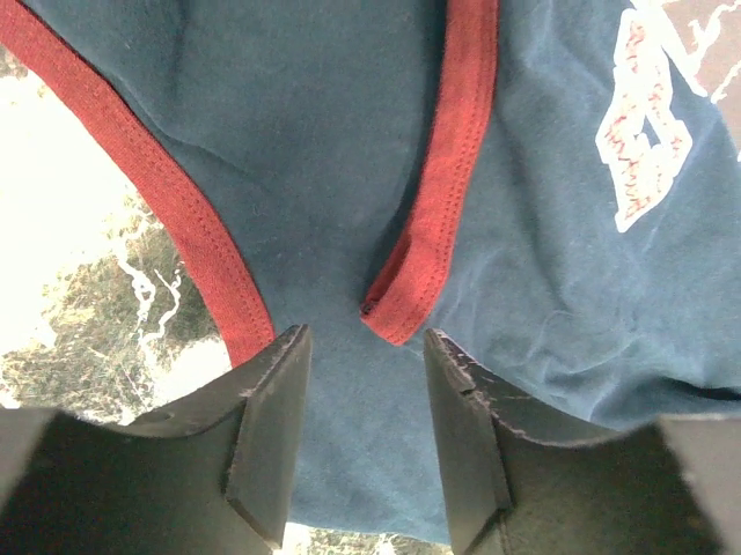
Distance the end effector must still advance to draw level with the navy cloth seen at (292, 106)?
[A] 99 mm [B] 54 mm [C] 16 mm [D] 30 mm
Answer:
B
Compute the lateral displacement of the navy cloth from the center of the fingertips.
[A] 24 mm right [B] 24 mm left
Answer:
B
